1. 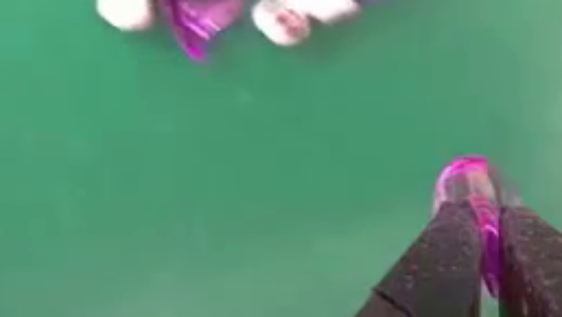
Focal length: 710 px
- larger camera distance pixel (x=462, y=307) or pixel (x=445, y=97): pixel (x=445, y=97)
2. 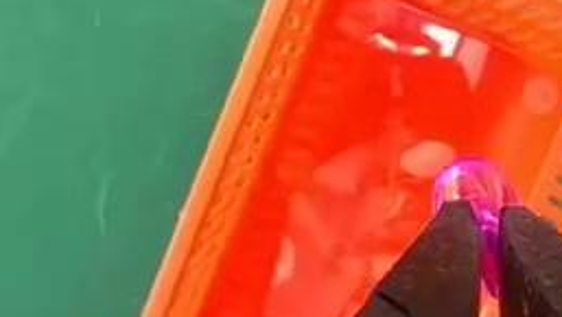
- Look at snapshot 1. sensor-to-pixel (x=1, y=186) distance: 235 millimeters
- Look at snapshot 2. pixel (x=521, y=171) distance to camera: 222 millimeters
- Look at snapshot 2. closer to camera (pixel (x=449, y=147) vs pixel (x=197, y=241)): pixel (x=197, y=241)
